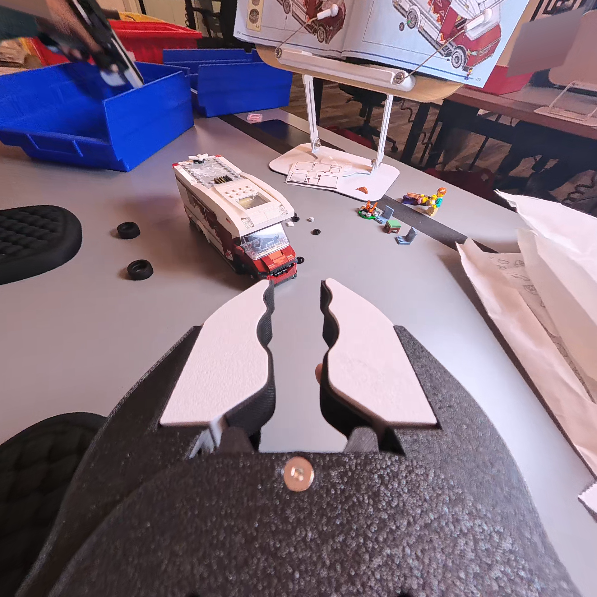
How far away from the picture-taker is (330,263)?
12.56 inches

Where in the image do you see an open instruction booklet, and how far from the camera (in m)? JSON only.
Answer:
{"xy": [371, 32], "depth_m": 0.301}

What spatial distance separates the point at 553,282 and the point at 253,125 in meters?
0.676

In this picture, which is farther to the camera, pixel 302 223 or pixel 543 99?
pixel 543 99

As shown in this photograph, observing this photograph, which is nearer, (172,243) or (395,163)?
(172,243)

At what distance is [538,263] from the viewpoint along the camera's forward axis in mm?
285

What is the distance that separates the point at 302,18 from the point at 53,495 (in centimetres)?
55.7

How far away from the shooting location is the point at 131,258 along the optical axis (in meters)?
0.300

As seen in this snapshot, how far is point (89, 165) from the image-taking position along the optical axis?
16.84 inches

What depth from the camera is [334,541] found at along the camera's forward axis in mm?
41

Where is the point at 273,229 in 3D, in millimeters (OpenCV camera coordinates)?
(-27, -73, 266)

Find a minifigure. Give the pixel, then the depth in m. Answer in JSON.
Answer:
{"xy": [436, 200], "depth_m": 0.391}

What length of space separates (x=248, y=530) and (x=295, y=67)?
1.693 feet

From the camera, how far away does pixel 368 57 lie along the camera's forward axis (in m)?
0.310

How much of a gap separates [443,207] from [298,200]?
25.0 centimetres

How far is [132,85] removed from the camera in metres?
0.479

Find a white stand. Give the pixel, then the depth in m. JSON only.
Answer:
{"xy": [381, 181], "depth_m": 0.469}

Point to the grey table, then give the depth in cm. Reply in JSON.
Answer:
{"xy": [371, 290], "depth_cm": 29.3}

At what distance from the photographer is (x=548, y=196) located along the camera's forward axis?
5.826 ft

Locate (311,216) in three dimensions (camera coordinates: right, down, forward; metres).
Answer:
(0.020, -0.125, 0.383)

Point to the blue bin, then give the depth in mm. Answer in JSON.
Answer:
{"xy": [145, 113], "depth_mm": 433}

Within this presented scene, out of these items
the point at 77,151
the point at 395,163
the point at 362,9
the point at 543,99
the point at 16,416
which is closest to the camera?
the point at 16,416
